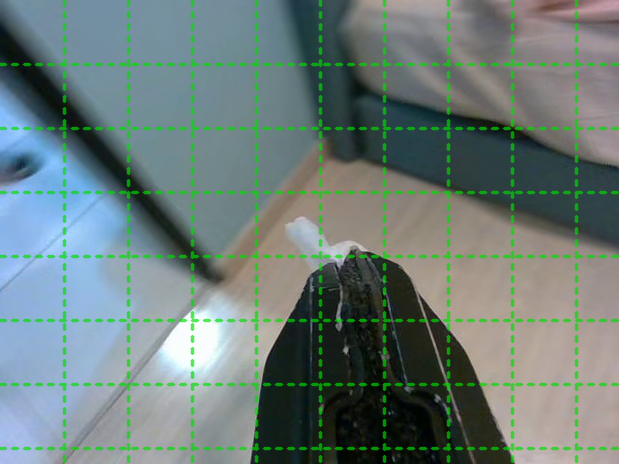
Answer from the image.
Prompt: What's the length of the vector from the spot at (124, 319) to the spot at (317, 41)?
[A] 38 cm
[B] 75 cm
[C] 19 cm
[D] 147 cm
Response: B

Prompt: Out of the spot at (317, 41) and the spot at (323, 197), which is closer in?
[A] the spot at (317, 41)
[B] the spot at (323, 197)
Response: A

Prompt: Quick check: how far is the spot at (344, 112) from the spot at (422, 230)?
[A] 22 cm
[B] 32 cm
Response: B

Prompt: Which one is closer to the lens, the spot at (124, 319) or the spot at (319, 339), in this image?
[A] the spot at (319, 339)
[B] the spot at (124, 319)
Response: A

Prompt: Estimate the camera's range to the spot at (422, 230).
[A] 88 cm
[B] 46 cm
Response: A

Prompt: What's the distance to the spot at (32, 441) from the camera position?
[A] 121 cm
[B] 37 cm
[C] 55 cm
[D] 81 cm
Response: D

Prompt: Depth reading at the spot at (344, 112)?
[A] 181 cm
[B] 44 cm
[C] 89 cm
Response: C

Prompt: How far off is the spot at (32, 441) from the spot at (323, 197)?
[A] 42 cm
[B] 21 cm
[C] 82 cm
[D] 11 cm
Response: C

